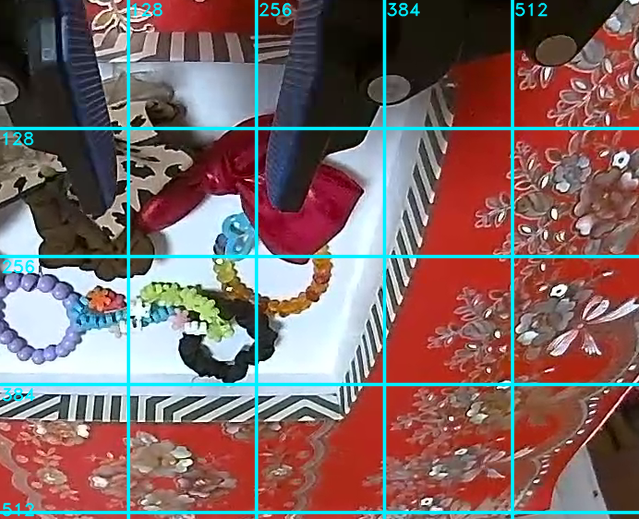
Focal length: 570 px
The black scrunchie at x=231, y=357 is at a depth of 349 mm.
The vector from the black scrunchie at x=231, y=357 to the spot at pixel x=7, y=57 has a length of 297 mm.
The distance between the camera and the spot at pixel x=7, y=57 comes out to 68 mm.
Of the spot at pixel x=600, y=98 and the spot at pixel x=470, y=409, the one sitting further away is the spot at pixel x=470, y=409.
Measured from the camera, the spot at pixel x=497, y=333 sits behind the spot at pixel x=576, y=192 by 76 mm.
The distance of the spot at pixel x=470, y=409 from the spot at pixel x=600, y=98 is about 273 mm.
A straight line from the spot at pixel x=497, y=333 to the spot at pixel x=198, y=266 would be 213 mm long.
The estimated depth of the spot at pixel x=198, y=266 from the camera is 295 mm.
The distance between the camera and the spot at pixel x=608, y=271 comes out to 356 mm.
